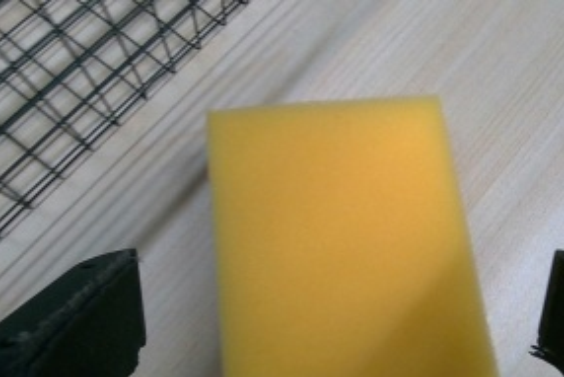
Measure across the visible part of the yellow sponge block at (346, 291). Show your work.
Physical span ≈ 6.6 cm
Endpoints: (220, 300), (476, 283)
Span in pixels = sqrt((476 - 220)^2 + (300 - 283)^2) = 257 px
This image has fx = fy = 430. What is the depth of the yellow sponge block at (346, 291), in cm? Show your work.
Depth = focal length * physical span / span in pixels = 430 * 6.6 / 257 = 11.0 cm
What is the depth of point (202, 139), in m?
0.150
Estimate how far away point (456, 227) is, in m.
0.115
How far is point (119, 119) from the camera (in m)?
0.149
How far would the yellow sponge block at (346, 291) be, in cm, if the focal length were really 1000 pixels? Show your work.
Depth = focal length * physical span / span in pixels = 1000 * 6.6 / 257 = 25.7 cm
